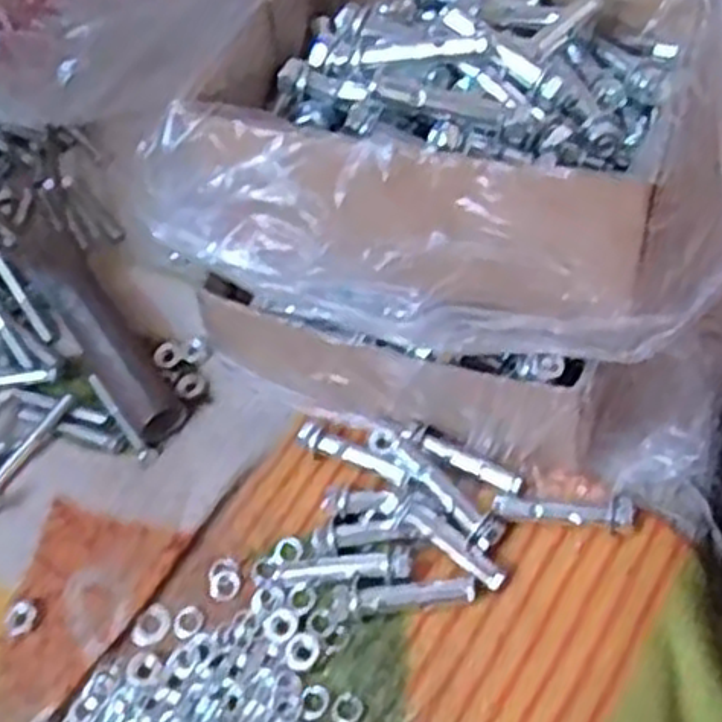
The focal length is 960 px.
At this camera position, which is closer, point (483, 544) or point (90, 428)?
point (483, 544)

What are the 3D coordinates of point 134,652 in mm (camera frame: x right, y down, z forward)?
(-93, 119, 407)

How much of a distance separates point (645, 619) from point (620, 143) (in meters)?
0.185

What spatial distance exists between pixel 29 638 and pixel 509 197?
27.1 centimetres

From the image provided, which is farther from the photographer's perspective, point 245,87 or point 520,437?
point 520,437

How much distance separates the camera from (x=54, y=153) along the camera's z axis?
571 millimetres

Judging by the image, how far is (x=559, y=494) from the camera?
0.412m

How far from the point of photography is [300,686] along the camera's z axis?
38.8cm

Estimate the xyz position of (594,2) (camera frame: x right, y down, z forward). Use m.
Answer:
(0.091, -0.140, 0.361)

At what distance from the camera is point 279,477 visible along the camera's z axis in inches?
17.19

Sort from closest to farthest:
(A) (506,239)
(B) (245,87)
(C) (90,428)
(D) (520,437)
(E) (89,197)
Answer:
(A) (506,239) < (B) (245,87) < (D) (520,437) < (C) (90,428) < (E) (89,197)

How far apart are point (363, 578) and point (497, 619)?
0.183ft

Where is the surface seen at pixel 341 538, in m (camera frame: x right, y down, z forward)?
(-0.008, 0.074, 0.412)

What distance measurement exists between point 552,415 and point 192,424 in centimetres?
17.2

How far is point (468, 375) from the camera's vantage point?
1.218 ft

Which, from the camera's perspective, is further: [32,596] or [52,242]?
[52,242]

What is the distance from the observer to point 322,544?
0.412m

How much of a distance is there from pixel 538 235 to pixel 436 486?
0.136 meters

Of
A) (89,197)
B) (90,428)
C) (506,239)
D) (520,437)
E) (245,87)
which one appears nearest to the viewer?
(506,239)

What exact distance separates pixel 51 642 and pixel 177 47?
0.370 m

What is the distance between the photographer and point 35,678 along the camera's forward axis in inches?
15.84

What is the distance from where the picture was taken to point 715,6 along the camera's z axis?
0.347 metres

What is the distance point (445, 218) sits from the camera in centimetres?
31.8
